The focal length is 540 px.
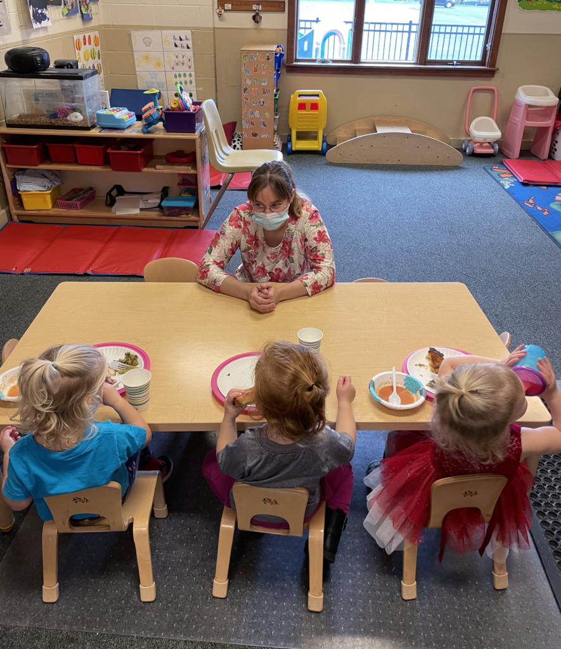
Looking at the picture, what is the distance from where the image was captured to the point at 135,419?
1342 millimetres

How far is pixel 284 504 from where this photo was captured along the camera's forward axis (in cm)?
131

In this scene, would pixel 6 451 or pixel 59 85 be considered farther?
pixel 59 85

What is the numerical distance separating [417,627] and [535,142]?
17.8 ft

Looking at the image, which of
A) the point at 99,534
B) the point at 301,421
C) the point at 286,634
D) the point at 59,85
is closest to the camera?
the point at 301,421

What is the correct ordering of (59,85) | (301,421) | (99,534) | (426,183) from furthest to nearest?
(426,183), (59,85), (99,534), (301,421)

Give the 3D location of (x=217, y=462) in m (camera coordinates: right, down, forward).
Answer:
(-0.18, 0.40, 1.55)

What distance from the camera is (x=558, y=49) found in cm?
536

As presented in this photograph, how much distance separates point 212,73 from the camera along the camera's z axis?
17.7 feet

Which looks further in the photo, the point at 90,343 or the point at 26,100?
the point at 26,100

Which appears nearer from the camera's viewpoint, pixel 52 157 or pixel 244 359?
pixel 244 359

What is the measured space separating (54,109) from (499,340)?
3.41 metres

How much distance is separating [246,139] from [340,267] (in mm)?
2436

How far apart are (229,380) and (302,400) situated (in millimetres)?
353

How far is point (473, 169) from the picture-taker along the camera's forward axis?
17.2ft

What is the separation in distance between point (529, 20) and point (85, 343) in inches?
222

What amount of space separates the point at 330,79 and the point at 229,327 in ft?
15.3

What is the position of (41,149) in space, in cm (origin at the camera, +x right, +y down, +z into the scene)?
(-167, -123, 375)

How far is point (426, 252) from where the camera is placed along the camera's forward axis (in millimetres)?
3705

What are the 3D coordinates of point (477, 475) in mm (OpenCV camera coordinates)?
(482, 370, 1313)

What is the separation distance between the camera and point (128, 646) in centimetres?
143

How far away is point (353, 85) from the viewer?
5586 millimetres

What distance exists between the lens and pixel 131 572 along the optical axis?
162cm
